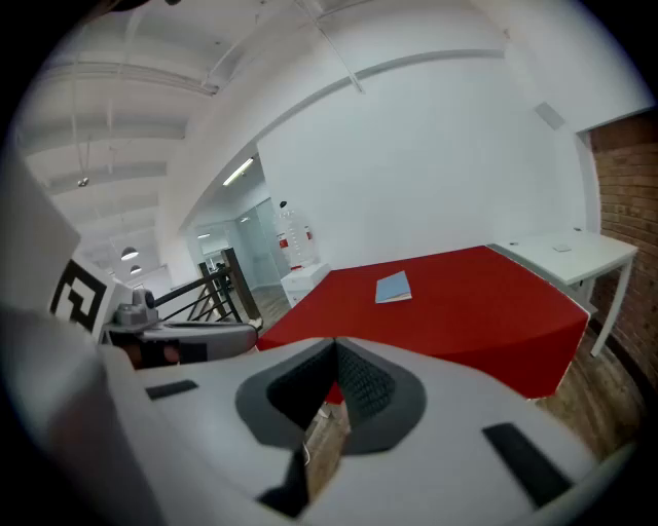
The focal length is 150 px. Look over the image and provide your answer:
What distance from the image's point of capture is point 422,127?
72.8cm

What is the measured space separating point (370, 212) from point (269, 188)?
37.68 inches

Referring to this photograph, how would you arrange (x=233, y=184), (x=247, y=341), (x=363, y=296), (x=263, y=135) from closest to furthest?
(x=247, y=341) < (x=363, y=296) < (x=263, y=135) < (x=233, y=184)

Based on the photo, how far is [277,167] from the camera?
4.025ft

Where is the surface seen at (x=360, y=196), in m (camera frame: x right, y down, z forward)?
(0.195, -0.452, 1.033)

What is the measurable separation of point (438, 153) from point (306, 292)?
4.209 ft

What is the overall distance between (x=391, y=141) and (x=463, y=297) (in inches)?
39.30

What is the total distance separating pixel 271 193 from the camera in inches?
52.10

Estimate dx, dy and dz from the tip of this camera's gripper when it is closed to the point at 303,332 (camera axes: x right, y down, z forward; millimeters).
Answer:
(-107, 229, 470)

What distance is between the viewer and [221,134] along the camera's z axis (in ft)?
4.312

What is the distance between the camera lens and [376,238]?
3.532 feet

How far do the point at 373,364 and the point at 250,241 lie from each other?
520.5 cm

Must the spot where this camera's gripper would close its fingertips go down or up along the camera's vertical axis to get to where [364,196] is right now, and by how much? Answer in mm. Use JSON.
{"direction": "up", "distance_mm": 502}

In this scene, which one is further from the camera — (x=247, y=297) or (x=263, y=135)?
(x=247, y=297)

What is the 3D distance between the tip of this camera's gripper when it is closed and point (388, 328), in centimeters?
44.0

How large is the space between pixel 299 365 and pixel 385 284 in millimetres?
731

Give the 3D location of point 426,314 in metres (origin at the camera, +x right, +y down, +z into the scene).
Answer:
(0.312, 0.179, 0.458)

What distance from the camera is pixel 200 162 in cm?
160.0

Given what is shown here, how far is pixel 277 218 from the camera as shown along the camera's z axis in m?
1.083

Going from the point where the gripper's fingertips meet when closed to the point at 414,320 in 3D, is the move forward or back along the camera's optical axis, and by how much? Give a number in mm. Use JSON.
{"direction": "forward", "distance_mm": 351}

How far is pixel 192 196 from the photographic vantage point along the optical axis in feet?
6.226

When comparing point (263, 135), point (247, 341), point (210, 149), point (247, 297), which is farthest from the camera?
point (247, 297)

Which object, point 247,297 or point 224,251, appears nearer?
point 224,251

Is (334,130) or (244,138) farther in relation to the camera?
(244,138)

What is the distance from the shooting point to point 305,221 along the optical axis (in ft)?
3.910

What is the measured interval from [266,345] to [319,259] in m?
0.840

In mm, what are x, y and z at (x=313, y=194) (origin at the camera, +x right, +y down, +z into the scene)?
(-154, -527, 1168)
